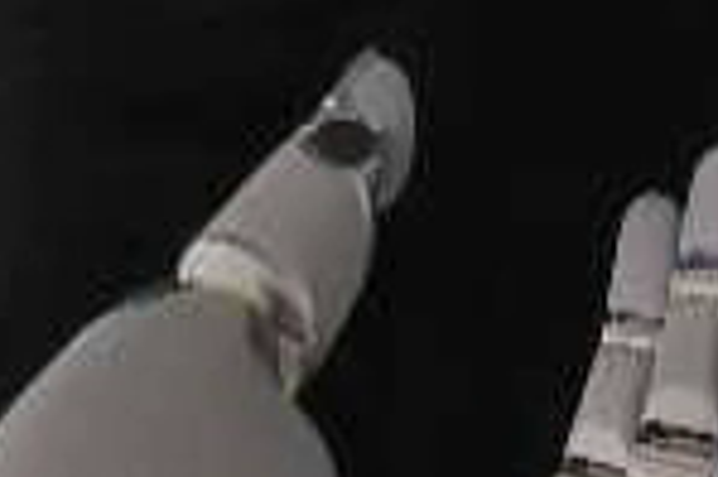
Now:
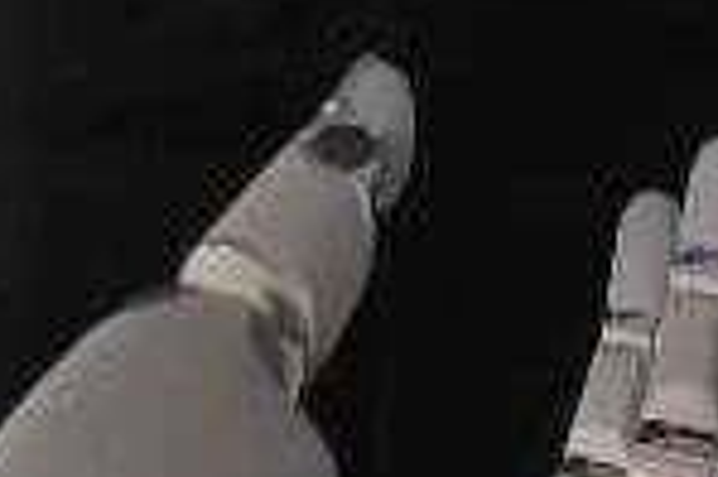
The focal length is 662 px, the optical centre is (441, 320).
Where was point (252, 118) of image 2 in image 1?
[256, 113]
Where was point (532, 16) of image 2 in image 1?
[555, 20]
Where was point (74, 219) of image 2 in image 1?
[88, 213]
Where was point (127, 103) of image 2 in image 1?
[143, 97]
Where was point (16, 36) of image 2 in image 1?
[33, 26]
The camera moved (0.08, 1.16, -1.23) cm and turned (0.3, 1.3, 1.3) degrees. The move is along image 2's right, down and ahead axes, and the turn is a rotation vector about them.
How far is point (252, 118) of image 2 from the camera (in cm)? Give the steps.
In image 1: (256, 113)
Lens distortion: too large to triangulate
Estimated depth ≈ 86.4 cm
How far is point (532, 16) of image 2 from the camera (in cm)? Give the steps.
In image 1: (555, 20)
Lens distortion: too large to triangulate
Estimated depth ≈ 80.4 cm
